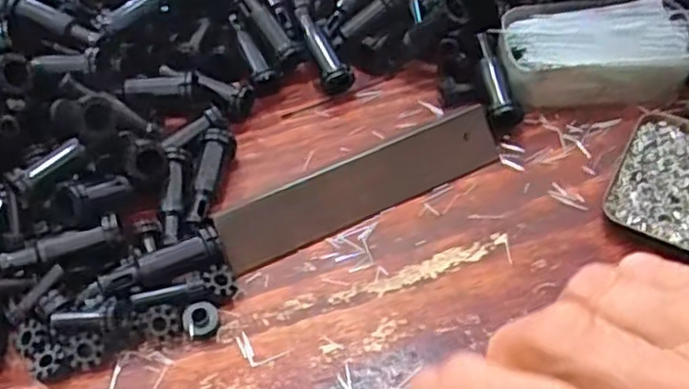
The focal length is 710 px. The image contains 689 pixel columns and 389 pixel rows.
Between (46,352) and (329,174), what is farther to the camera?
(329,174)

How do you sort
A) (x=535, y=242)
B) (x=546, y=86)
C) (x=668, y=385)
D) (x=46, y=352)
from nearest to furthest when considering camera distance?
(x=668, y=385) < (x=46, y=352) < (x=535, y=242) < (x=546, y=86)

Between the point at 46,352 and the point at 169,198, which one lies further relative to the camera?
the point at 169,198

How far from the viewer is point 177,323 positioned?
372mm

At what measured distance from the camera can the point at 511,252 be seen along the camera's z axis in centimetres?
39.8

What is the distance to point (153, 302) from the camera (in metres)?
0.374

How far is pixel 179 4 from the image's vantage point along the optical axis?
490mm

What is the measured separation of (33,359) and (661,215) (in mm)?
346

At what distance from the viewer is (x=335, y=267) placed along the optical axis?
1.310 ft

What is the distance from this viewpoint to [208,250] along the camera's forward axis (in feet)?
1.270

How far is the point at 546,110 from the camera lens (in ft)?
1.499

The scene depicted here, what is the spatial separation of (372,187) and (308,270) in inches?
2.54

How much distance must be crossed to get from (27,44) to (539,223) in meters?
0.344

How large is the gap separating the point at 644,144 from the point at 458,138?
109mm

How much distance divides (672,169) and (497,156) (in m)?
0.100

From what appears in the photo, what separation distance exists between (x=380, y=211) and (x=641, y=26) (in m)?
0.203

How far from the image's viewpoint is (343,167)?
422 millimetres

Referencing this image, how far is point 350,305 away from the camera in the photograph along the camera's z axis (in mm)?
383

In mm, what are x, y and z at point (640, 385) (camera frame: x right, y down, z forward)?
(70, 45, 168)

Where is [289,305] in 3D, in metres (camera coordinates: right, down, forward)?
(-0.030, 0.060, 0.386)

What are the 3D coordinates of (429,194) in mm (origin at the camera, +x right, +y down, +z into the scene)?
(51, 0, 427)

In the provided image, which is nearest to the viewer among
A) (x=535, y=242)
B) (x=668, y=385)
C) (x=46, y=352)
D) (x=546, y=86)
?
(x=668, y=385)
